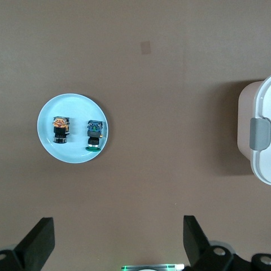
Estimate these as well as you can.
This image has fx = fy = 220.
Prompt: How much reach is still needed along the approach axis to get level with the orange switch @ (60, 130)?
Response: It's 394 mm.

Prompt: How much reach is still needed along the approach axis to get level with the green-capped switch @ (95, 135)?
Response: It's 396 mm.

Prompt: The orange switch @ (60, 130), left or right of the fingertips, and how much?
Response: 177 mm left to line up with the orange switch @ (60, 130).

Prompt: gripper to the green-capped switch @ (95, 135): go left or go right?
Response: For the green-capped switch @ (95, 135), it's left.

